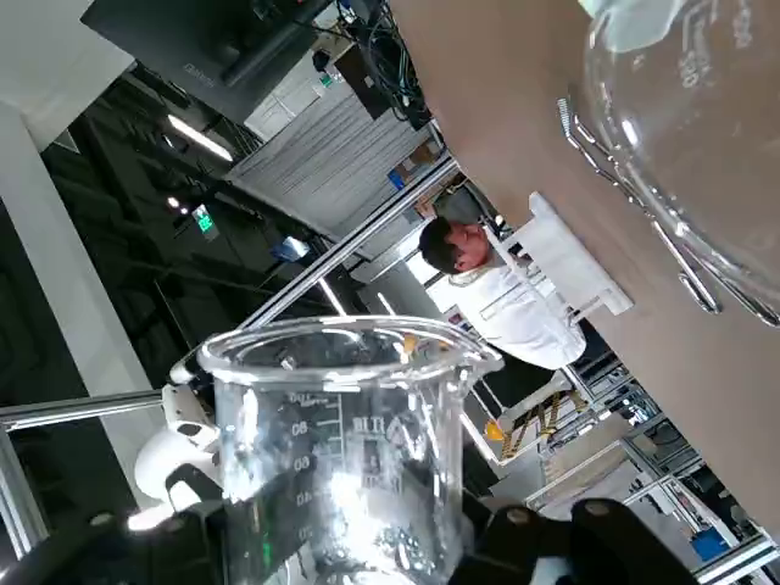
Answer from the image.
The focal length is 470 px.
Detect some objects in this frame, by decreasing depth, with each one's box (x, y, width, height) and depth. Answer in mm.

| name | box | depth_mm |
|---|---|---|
| black computer monitor | [82, 0, 245, 123] | 930 |
| white plastic stand | [486, 193, 147, 142] | 701 |
| metal tweezers | [562, 88, 218, 240] | 402 |

